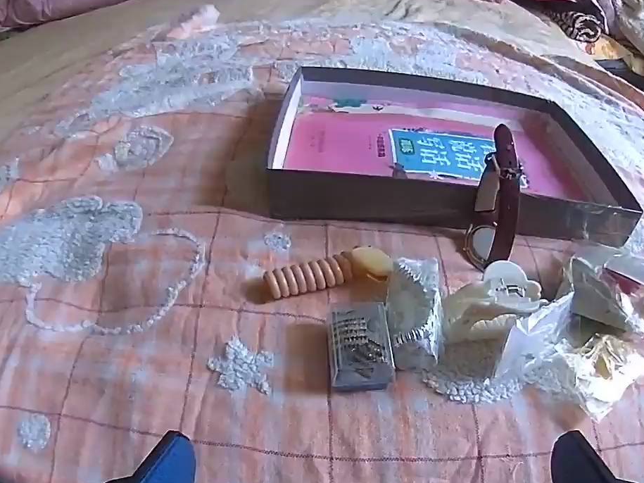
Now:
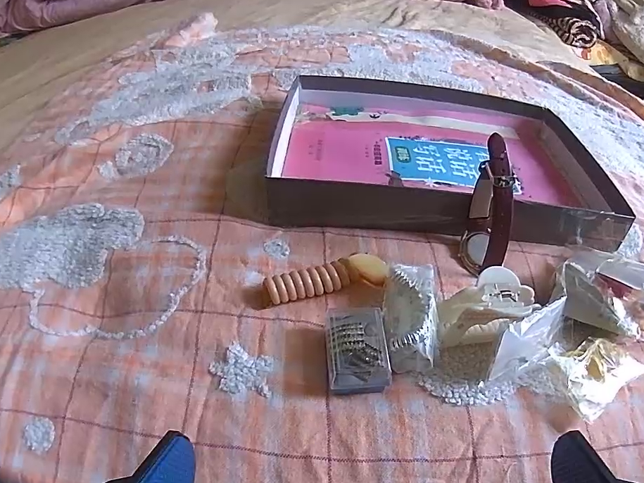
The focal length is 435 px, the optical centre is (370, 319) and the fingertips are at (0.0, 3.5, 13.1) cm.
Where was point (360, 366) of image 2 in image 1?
[362, 362]
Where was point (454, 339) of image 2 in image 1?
[459, 334]
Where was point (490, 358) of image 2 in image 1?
[496, 355]
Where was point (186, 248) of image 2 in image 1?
[185, 241]
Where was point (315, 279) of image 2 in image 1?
[317, 273]
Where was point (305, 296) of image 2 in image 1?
[306, 291]
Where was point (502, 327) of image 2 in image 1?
[508, 322]
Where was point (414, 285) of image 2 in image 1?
[419, 279]
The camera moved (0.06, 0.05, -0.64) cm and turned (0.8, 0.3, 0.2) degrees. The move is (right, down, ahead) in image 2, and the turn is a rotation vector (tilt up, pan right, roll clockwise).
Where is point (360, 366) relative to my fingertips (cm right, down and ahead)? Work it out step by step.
Same point in image 1: (362, 362)
Lens distortion: small
Without the rotation = (362, 362) rotated by (-0.8, -0.3, -0.2) degrees = (360, 368)
Parallax in y = 368 - 366 = 2 px, too small to triangulate
Depth by eye ~ 22.5 cm
Right of the camera = (x - centre x) * depth / focal length = (360 - 370) * 22.5 / 435 = -0.5 cm
Down from the camera = (y - centre y) * depth / focal length = (366 - 319) * 22.5 / 435 = 2.4 cm
From the fingertips = (right, down, depth) - fingertips = (-0.5, 2.4, 22.5) - (0.0, 3.5, 13.1) = (-0.5, -1.1, 9.4) cm
Would closing now pinch that exact spot? no
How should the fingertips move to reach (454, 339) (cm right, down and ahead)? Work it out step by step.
Same point in image 1: (459, 334)
Lens distortion: small
Without the rotation = (459, 334) rotated by (-0.8, -0.3, -0.2) degrees = (457, 340)
Parallax in x = 457 - 454 = 3 px, too small to triangulate
Depth by eye ~ 25.2 cm
Right of the camera = (x - centre x) * depth / focal length = (454 - 370) * 25.2 / 435 = 4.9 cm
Down from the camera = (y - centre y) * depth / focal length = (339 - 319) * 25.2 / 435 = 1.2 cm
From the fingertips = (right, down, depth) - fingertips = (4.9, 1.2, 25.2) - (0.0, 3.5, 13.1) = (4.9, -2.3, 12.1) cm
Would closing now pinch that exact spot? no
